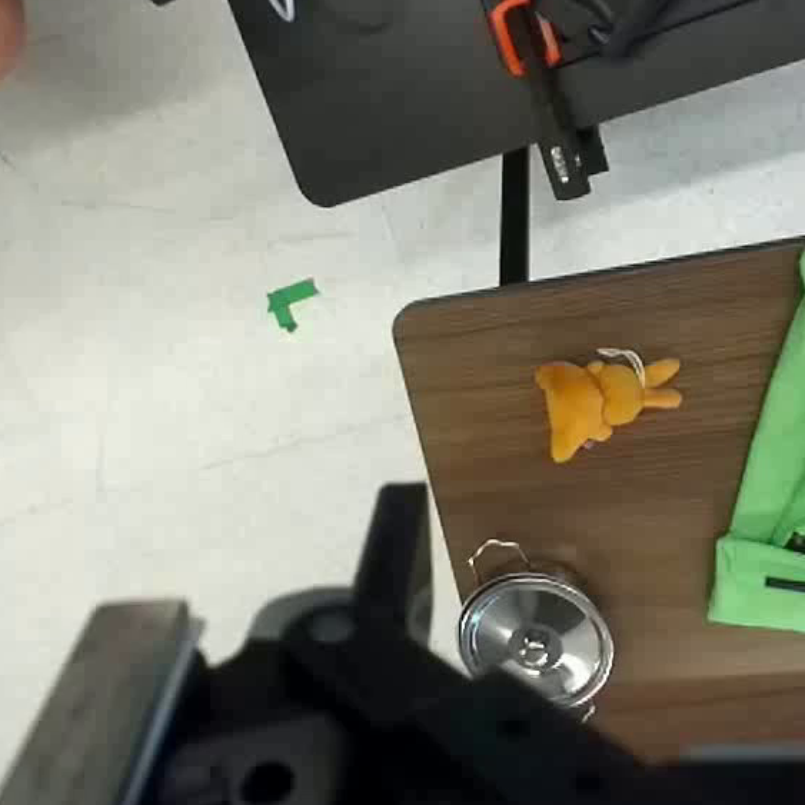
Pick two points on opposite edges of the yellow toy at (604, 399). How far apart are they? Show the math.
True size ≈ 7.4 cm
Edge pixels: (548, 414), (663, 385)
Apparent size = √((663 - 548)² + (414 - 385)²) = 119 px
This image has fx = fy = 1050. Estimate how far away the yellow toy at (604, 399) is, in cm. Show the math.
Distance from the camera = focal length × true size / apparent size = 1050 × 7.4 / 119 = 65.3 cm
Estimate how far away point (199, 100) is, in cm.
141.5
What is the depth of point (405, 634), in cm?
11.6
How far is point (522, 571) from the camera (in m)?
0.71
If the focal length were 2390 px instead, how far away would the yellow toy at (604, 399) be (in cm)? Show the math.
Distance from the camera = focal length × true size / apparent size = 2390 × 7.4 / 119 = 148.6 cm
